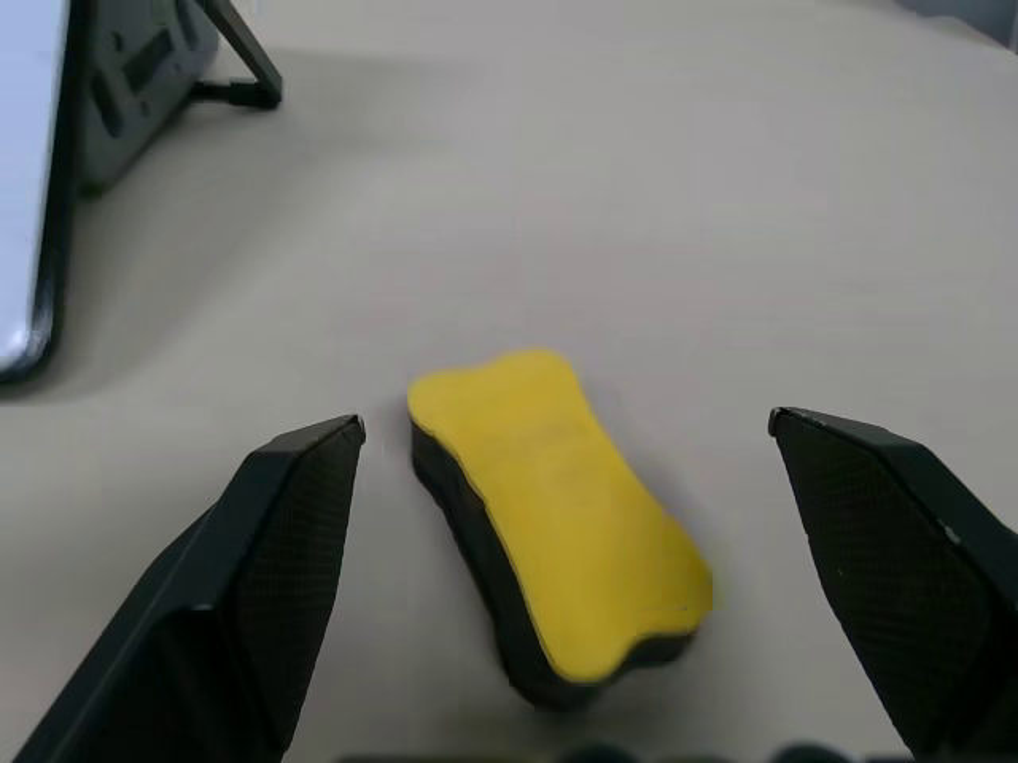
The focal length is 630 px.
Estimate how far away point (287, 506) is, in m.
0.071
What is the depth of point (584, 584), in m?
0.102
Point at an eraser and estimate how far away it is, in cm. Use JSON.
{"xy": [559, 517], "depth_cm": 11.0}
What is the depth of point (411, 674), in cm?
10.3
